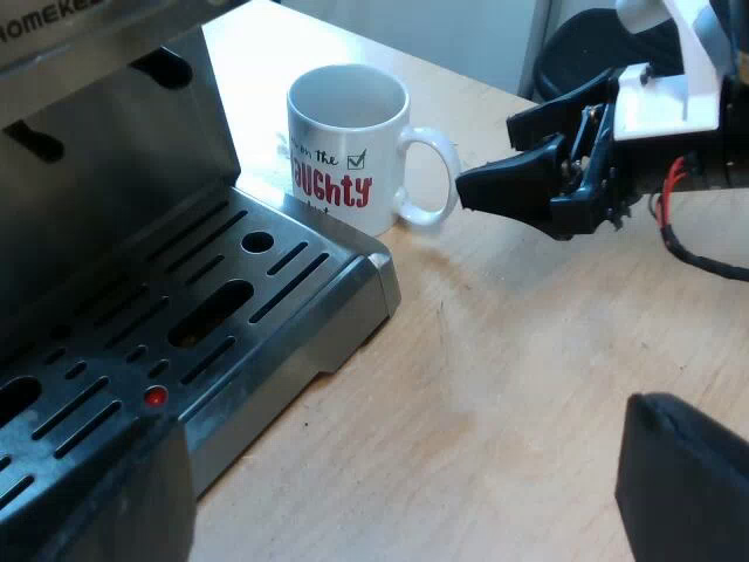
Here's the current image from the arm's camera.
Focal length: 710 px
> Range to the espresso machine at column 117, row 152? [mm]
around 371 mm
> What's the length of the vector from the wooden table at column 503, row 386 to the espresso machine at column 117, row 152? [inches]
around 9.9 in
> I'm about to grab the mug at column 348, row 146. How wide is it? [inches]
around 4.2 in
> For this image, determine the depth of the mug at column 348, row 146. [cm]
around 44.1 cm
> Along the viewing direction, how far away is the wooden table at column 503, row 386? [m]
around 0.424 m
